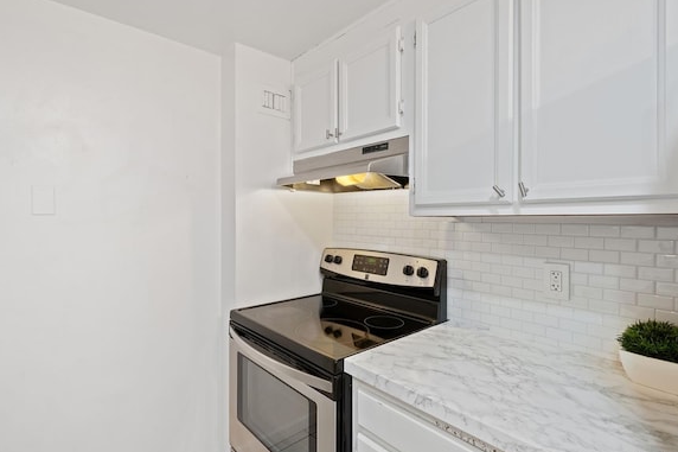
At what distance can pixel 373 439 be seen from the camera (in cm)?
109

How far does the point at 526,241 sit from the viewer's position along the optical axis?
1.38 metres

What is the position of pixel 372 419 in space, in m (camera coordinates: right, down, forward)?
(0.10, 0.58, 1.09)

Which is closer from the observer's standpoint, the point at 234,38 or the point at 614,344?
the point at 614,344

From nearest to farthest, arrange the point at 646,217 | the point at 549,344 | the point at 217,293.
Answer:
the point at 646,217, the point at 549,344, the point at 217,293

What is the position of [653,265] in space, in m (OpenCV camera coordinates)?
(0.95, 0.12, 1.11)

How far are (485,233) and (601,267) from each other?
41 centimetres

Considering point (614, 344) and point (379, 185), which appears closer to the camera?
point (614, 344)

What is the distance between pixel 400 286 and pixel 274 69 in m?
1.34

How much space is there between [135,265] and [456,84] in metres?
1.58

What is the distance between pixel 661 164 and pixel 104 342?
6.73 feet

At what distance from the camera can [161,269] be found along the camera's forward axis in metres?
1.73

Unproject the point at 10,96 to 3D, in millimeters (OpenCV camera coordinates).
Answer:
(-1286, -505, 1333)

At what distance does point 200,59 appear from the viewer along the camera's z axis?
184cm

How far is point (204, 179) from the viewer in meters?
1.87

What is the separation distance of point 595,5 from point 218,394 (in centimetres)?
221

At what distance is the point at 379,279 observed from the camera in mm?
1803

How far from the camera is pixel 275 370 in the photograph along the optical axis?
4.57 feet

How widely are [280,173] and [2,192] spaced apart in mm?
1171

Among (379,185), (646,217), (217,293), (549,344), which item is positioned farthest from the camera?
(217,293)

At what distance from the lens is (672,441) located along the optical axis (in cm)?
78

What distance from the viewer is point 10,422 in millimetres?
1361

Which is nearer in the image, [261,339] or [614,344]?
[614,344]
